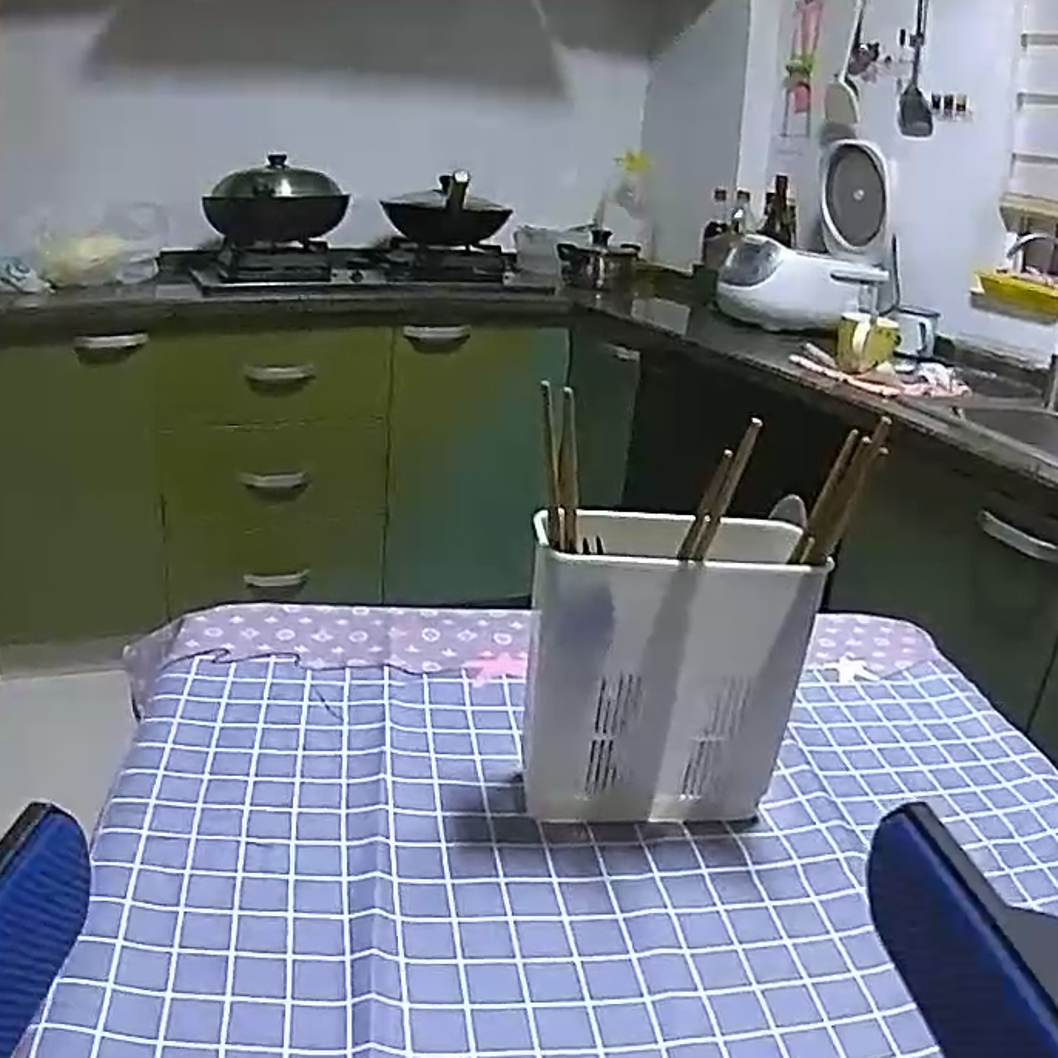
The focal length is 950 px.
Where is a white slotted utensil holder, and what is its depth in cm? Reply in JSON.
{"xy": [663, 677], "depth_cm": 46.2}
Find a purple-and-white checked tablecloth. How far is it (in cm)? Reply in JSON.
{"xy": [424, 1024], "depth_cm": 36.5}
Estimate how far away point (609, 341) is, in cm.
187.4
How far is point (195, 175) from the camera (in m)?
2.08
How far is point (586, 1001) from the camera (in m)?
0.38
